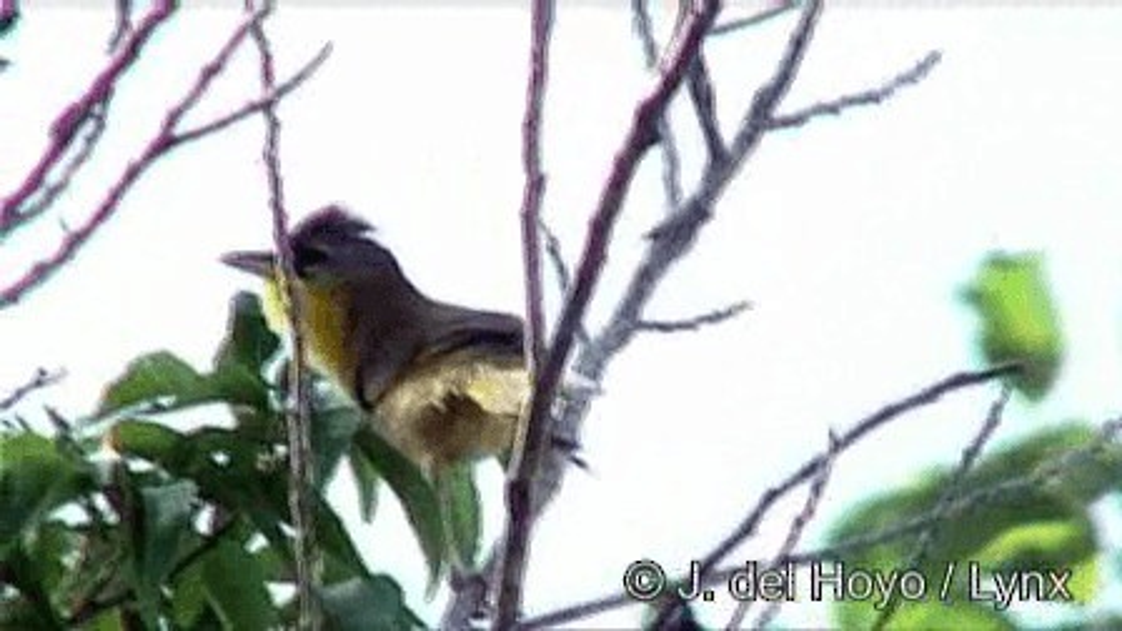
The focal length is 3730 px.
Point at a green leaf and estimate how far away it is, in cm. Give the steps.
Location: (409, 497)
Edges: (369, 426), (444, 559)
Size in pixels = sqrt((444 - 369)**2 + (559 - 426)**2) = 153 px
True size ~ 3.0 cm
Distance = focal length * true size / size in pixels = 3730 * 3.0 / 153 = 73.1 cm
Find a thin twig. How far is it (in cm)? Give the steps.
Location: (860, 96)
Edges: (772, 128), (940, 58)
Size in pixels = sqrt((940 - 772)**2 + (128 - 58)**2) = 182 px
True size ~ 3.6 cm
Distance = focal length * true size / size in pixels = 3730 * 3.6 / 182 = 73.8 cm
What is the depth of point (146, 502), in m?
0.670
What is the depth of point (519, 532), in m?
0.608
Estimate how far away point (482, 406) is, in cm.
92.2
